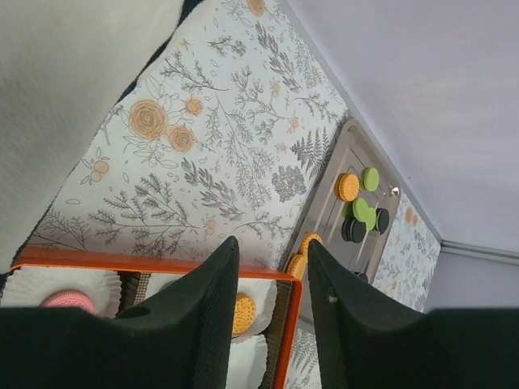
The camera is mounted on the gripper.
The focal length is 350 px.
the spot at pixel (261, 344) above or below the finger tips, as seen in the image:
Below.
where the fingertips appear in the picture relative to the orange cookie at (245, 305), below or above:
Above.
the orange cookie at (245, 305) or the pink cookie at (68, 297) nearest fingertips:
The pink cookie.
